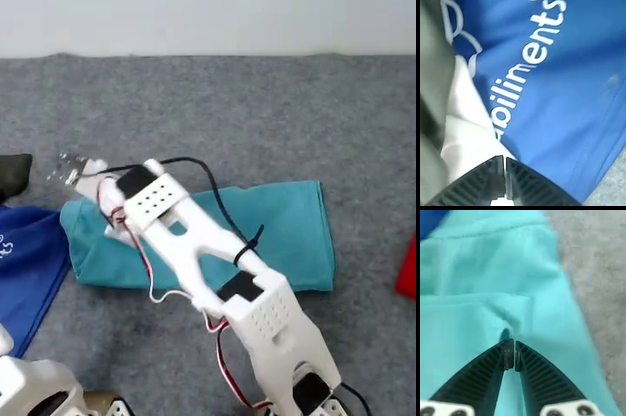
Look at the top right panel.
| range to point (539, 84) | 0.178 m |
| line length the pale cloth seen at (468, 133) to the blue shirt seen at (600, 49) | 0.096 m |
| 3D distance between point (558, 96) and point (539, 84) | 0.015 m |
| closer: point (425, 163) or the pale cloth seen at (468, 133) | point (425, 163) |
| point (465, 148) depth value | 0.177 m |
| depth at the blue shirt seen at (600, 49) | 0.165 m |
